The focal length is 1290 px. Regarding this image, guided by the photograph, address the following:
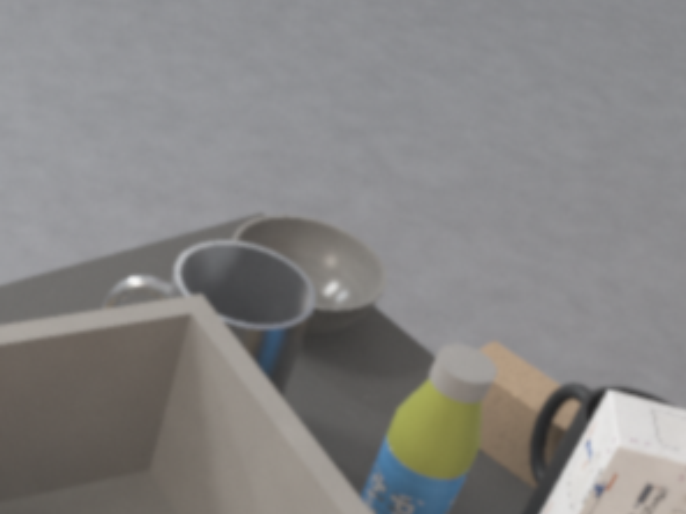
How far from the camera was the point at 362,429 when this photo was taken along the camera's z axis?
82.8 cm

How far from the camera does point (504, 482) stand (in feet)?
2.707

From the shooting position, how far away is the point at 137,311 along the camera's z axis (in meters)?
0.662

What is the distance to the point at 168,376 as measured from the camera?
2.275 ft

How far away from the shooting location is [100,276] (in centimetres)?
88.4
